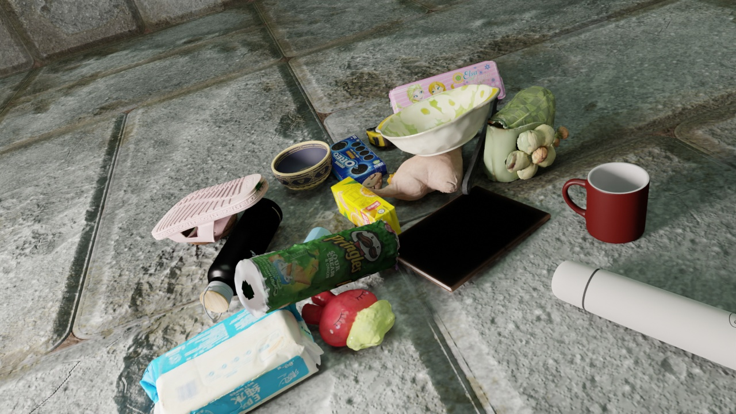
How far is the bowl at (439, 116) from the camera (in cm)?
86.5
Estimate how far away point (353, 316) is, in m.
0.65
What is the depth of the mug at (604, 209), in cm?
70.9
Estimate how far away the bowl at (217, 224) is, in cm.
93.1
